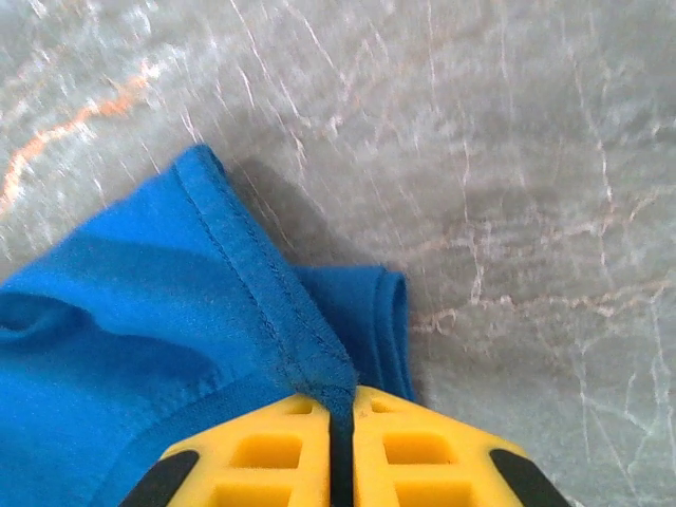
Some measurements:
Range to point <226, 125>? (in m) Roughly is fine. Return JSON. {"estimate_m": 0.13}
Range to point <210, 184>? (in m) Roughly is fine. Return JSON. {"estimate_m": 0.11}
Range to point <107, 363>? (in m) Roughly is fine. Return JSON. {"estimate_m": 0.13}
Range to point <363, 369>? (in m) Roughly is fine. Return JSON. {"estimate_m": 0.11}
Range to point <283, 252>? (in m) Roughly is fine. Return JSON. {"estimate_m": 0.13}
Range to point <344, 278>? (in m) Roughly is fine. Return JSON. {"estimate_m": 0.11}
